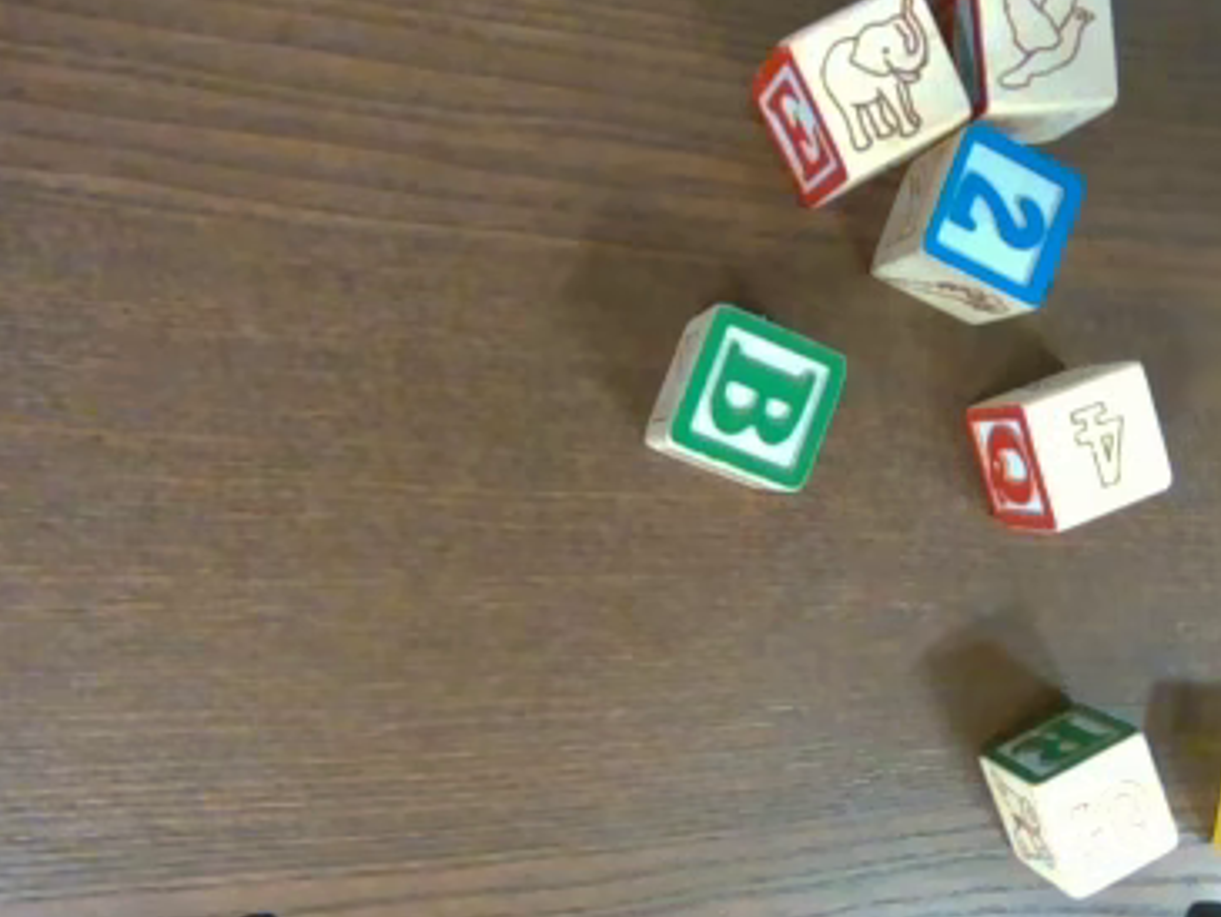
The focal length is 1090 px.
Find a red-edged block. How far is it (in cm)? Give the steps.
Position in the image: (787, 102)
Opposite edges: (770, 66), (831, 196)
Apparent size = √((831 − 770)² + (196 − 66)²) = 144 px
Actual size ≈ 2.9 cm
Distance from the camera = focal length × actual size ÷ apparent size = 1090 × 2.9 ÷ 144 = 22.0 cm
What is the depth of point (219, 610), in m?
0.227
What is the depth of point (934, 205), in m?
0.222
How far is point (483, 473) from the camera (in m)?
0.236
